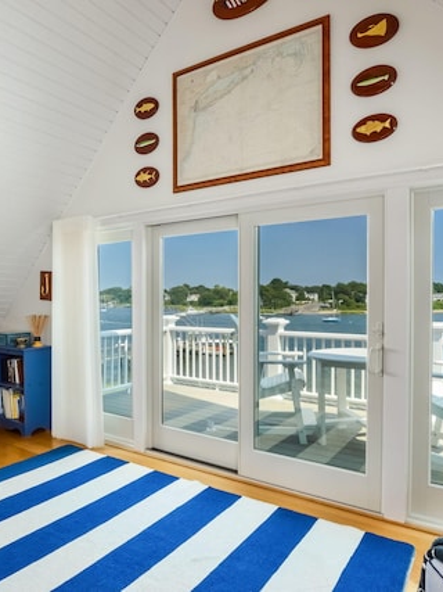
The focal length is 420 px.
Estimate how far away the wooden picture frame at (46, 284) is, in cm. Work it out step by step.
Opposite edges: (45, 270), (45, 301)
Physical size ≈ 28.3 cm
Size in the image = 301 − 270 = 31 px
Distance from the camera = focal length × physical size ÷ size in the image = 420 × 28.3 ÷ 31 = 383.4 cm
